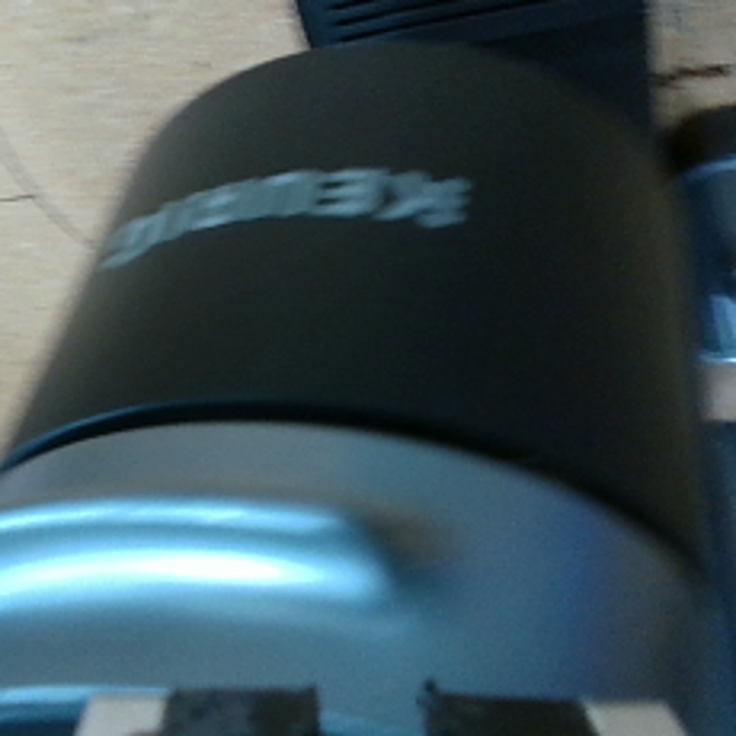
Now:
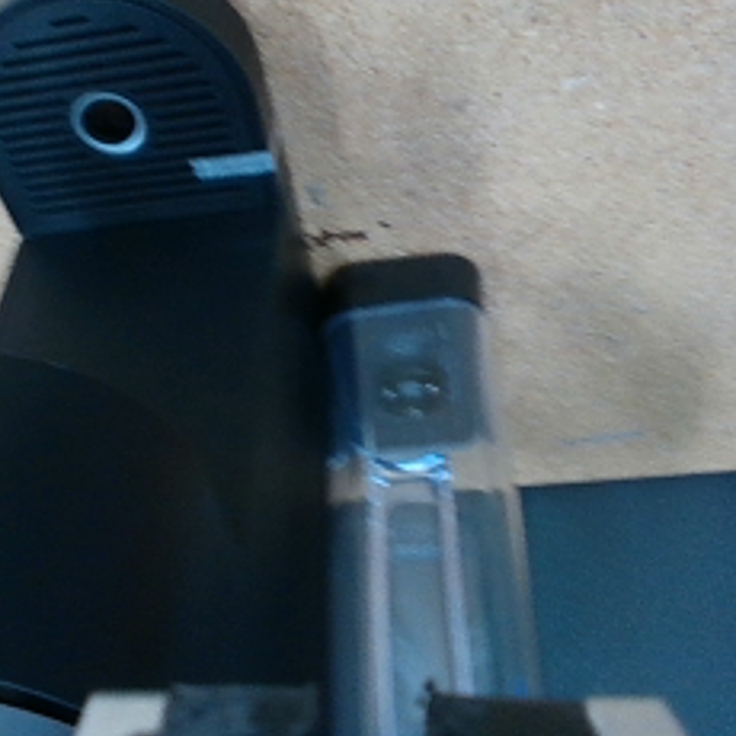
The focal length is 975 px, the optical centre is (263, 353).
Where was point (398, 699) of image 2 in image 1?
out of view
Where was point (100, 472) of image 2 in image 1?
[608, 209]
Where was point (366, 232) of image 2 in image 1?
[730, 66]
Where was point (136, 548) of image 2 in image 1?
[666, 318]
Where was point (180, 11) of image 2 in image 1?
out of view
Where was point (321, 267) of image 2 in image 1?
[665, 116]
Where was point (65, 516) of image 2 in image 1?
[582, 255]
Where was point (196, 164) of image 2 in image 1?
out of view
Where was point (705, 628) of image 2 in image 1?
out of view
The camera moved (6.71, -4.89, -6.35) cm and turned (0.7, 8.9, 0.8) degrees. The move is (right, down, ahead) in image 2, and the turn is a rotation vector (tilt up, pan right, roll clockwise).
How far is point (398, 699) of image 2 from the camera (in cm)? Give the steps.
Match in image 1: out of view, so can't triangulate
Depth by eye ≈ 28.5 cm
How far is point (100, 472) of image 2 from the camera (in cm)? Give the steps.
Match in image 1: (608, 209)
Lens distortion: small
With the camera's turn undone = (608, 209) rotated by (-0.7, -8.9, -0.8) degrees = (443, 223)
Parallax in x = 443 − 100 = 343 px
Pixels from centre = 443 − 263 = 180 px
Depth = (focal length × move right − pixels from centre × move ahead) ÷ parallax = (975 × 6.71 − 180 × (-6.35)) ÷ 343 = (6542.25 − (-1143)) ÷ 343 = 7685.25 ÷ 343 = 22.4 cm
